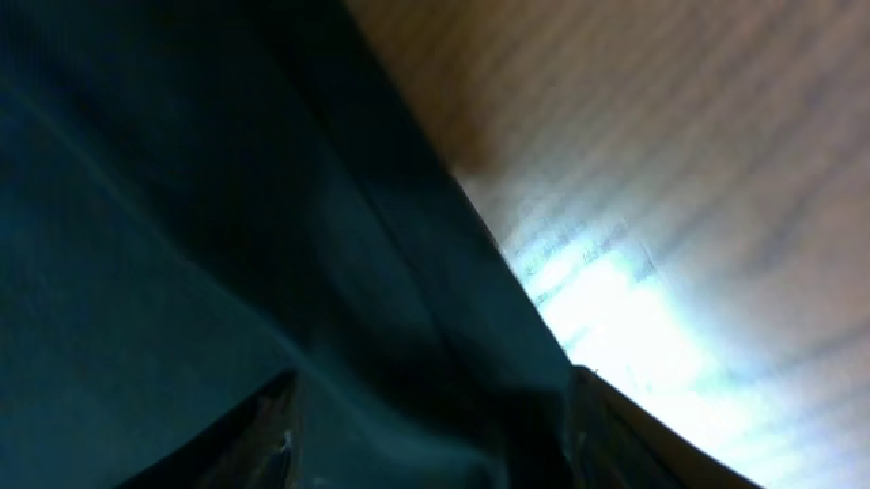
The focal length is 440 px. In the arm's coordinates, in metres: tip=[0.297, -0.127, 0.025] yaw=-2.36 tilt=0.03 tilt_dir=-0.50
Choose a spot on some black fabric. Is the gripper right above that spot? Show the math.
Black fabric: pixel (215, 109)
Where the gripper would land: (432, 312)
Error right in the picture ≈ -0.053 m
Error up in the picture ≈ 0.057 m
Picture right, in the arm's axes = (cos(yaw), sin(yaw)) = (cos(-2.36), sin(-2.36)) = (-0.710, -0.704)
Picture up, in the arm's axes = (-sin(yaw), cos(yaw)) = (0.704, -0.710)
Move = error right × picture right + error up × picture up = -0.053 × (-0.710, -0.704) + 0.057 × (0.704, -0.710) = (0.078, -0.003) m
New position = tip + move = (0.297, -0.127) + (0.078, -0.003) = (0.375, -0.130) m
Length of the move = √(0.078² + (-0.003)²) = 0.078 m
Lined up (within 0.02 m)? 0.078 ≥ 0.02, so no
